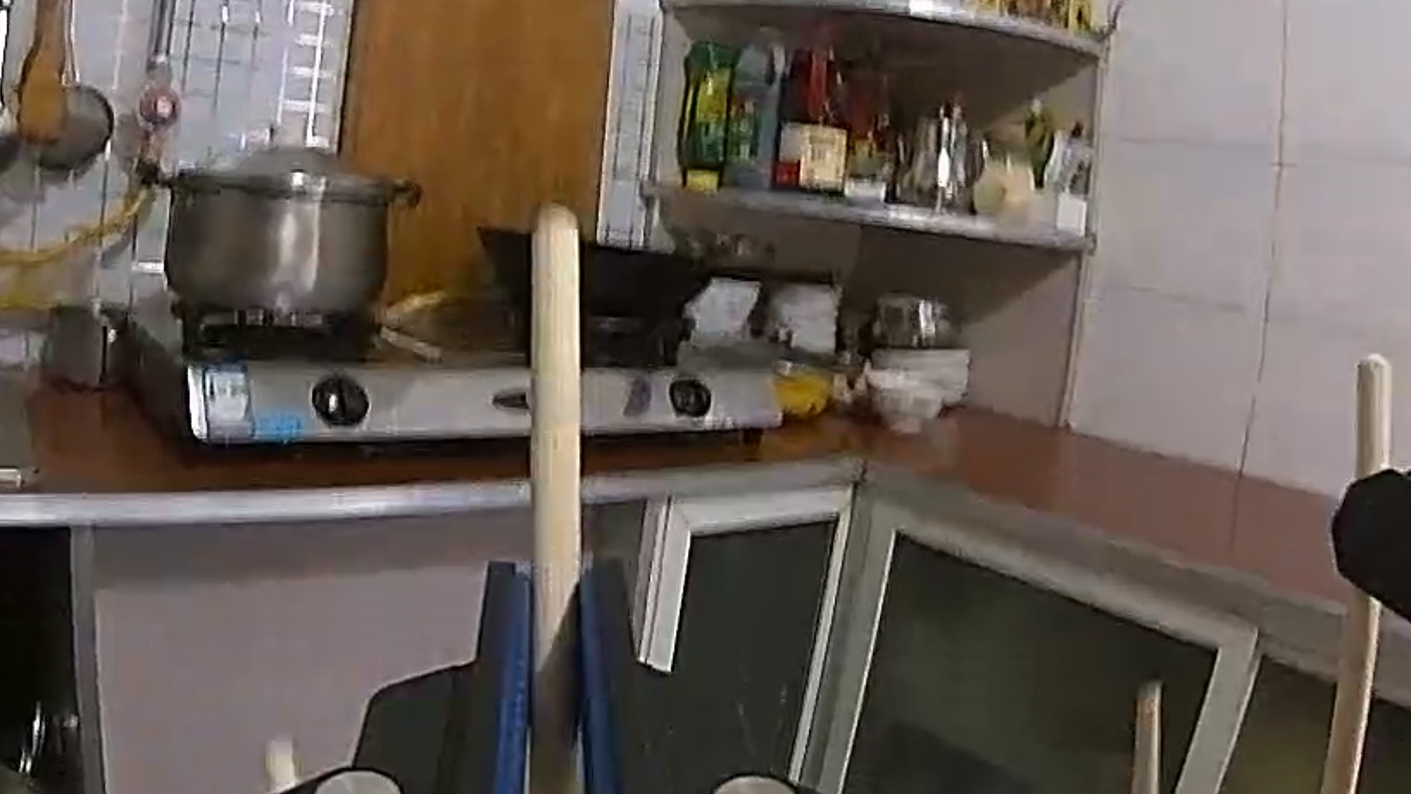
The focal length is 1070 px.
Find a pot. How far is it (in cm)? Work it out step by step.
Pixel: (269, 228)
Opposite edges: (166, 232), (387, 232)
Apparent span = 387 - 166 = 221 px
True span ≈ 23.7 cm
Depth = focal length · true span / apparent span = 1070 · 23.7 / 221 = 114.7 cm
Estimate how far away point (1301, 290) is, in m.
1.274
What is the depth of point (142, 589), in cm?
87.7
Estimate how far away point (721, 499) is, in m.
1.163
